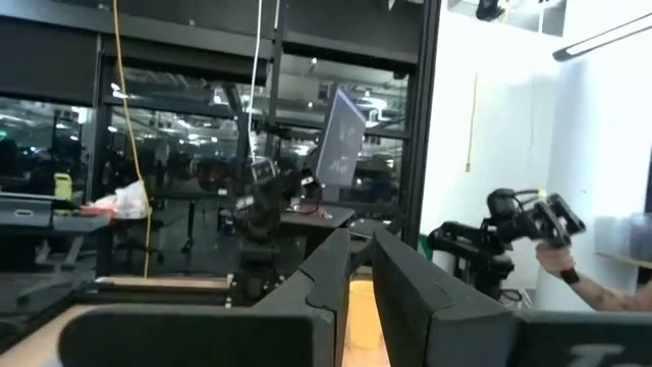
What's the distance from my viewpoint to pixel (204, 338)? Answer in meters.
0.035 meters.

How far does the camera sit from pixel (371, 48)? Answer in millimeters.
2518 millimeters.

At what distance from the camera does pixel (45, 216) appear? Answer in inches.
61.6 inches.

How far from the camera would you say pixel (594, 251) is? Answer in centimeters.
216.6 centimeters.

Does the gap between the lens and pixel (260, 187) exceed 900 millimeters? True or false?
False.

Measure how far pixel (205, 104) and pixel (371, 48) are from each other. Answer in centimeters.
162.6 centimeters.

